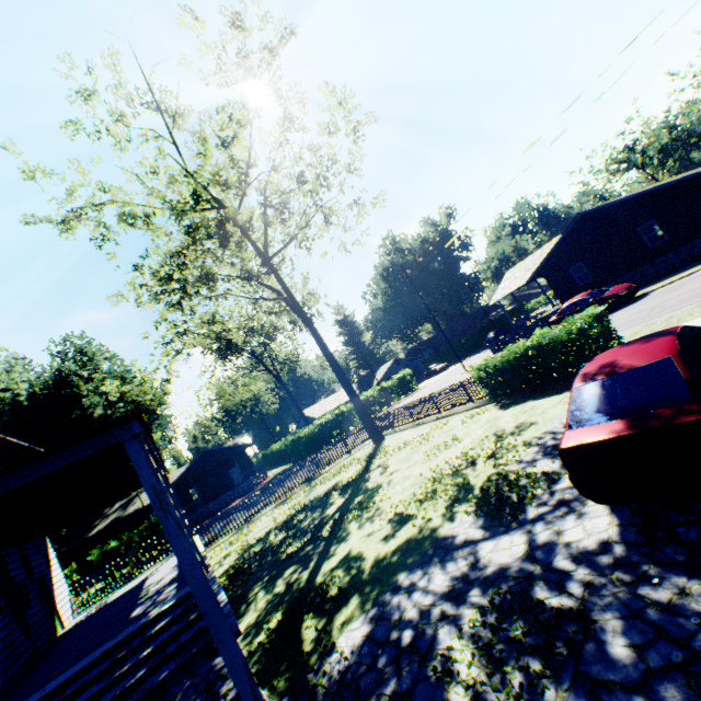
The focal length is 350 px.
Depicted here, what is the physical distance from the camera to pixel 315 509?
14.1 m

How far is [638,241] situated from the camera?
24.3 meters

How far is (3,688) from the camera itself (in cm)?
874

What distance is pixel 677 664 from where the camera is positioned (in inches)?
109

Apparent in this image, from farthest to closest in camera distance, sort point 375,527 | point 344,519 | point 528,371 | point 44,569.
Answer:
point 44,569, point 528,371, point 344,519, point 375,527

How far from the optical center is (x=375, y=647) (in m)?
4.78

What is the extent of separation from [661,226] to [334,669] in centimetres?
3029

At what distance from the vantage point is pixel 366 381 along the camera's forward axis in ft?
214

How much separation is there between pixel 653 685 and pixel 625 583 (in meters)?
1.09

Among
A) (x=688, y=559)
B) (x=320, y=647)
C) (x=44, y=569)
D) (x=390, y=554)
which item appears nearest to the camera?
(x=688, y=559)

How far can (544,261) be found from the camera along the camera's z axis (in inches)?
1145

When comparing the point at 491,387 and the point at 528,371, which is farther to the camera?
the point at 491,387

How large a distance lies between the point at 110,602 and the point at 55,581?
3054 mm

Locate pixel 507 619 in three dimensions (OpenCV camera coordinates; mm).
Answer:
(1811, 3099, 4039)

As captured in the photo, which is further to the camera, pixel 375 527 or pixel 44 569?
pixel 44 569

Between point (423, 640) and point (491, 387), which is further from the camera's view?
point (491, 387)

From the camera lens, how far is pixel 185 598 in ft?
28.6

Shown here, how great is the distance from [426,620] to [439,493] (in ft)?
13.4

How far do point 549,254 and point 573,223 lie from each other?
2.81 metres

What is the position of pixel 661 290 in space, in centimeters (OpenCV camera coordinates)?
(1645, -316, 1856)

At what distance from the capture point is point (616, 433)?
421 cm

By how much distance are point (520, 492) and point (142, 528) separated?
114 ft

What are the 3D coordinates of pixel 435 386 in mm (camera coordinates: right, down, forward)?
(9021, 3783, 37250)
